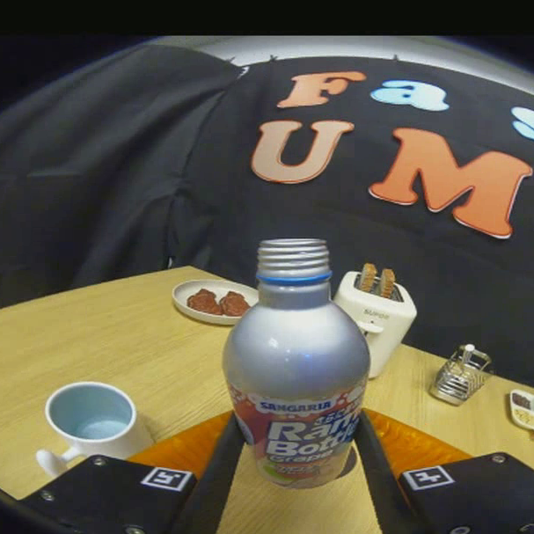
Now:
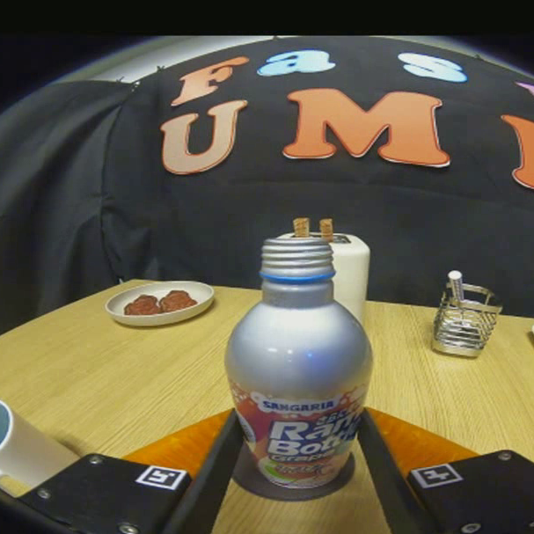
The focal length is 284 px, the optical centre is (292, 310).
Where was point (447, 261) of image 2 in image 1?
[468, 324]
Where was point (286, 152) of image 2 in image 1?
[372, 189]
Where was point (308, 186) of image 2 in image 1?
[380, 228]
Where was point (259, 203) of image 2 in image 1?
[329, 229]
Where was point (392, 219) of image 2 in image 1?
[440, 277]
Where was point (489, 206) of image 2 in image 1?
[526, 286]
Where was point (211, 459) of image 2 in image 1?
on the gripper
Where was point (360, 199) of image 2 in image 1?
[419, 251]
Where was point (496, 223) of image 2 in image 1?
[526, 302]
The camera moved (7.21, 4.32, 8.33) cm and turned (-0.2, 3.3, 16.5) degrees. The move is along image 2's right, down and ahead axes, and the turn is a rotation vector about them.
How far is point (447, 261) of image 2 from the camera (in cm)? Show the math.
In image 1: (468, 324)
Lens distortion: too large to triangulate
Depth by eye ≈ 63.1 cm
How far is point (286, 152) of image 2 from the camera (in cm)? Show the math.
In image 1: (372, 189)
Lens distortion: too large to triangulate
Depth by eye ≈ 63.5 cm
